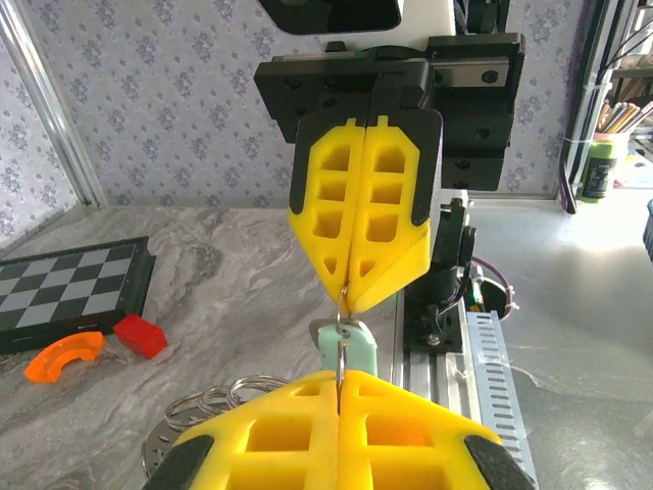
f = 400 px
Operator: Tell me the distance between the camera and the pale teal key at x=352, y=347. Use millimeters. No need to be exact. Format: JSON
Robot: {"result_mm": 140}
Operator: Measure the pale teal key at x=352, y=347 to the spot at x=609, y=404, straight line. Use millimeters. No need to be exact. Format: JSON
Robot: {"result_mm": 395}
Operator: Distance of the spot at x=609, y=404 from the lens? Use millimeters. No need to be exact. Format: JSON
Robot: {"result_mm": 398}
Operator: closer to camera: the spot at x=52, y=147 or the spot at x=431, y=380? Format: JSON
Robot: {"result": "spot at x=431, y=380"}
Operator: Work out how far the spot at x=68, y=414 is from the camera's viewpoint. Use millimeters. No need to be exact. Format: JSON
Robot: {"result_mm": 433}
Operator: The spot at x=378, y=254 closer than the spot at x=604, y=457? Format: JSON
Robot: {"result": true}
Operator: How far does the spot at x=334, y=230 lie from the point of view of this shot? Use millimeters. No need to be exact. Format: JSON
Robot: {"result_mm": 143}
